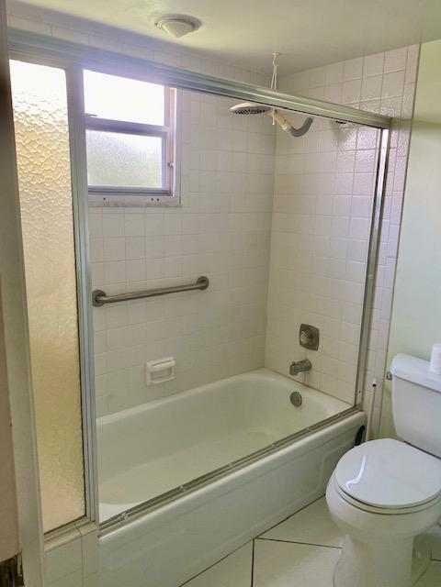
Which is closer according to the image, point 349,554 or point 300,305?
point 349,554

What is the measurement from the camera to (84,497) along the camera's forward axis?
142 centimetres

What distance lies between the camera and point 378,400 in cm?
233

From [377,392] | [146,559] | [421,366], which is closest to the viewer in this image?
[146,559]

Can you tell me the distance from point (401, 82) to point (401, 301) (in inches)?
39.8

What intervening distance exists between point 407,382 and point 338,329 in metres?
0.55

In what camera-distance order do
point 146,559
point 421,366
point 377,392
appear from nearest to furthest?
point 146,559, point 421,366, point 377,392

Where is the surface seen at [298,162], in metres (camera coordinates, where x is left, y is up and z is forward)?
(-0.44, 0.75, 2.55)

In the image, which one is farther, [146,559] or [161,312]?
[161,312]

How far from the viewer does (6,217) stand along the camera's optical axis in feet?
1.18

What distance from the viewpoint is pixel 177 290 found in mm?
2381

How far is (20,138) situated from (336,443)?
1973 millimetres

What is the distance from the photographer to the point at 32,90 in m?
1.07

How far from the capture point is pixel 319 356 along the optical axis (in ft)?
8.45

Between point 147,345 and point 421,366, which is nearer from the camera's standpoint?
point 421,366

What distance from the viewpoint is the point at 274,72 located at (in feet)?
7.69

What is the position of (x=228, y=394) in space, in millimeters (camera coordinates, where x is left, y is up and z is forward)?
(-47, -616, 2717)

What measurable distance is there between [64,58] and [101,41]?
0.95m

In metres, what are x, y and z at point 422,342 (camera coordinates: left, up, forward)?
(-0.95, -0.23, 2.10)

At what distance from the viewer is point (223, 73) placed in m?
2.33

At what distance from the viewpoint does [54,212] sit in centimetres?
116

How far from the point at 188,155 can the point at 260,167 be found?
0.50 m

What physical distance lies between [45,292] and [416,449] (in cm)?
163
